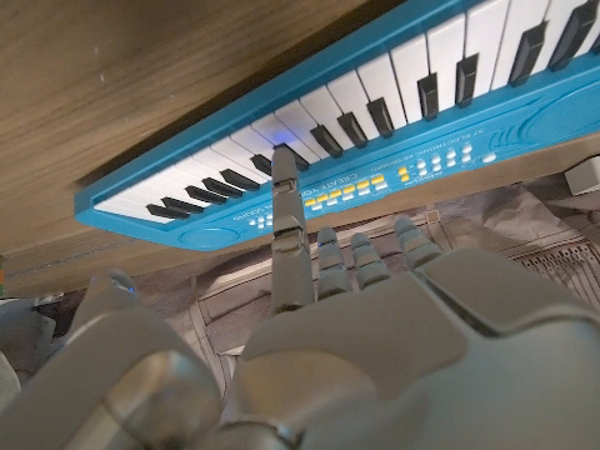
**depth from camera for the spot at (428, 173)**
242 millimeters

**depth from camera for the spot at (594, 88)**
165 millimeters

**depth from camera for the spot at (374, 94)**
159 millimeters

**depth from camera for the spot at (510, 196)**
539 millimeters

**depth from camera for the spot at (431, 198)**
532 millimeters

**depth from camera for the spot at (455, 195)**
539 millimeters

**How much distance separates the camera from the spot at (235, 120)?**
174 millimeters

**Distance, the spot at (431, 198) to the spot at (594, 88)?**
376 millimeters

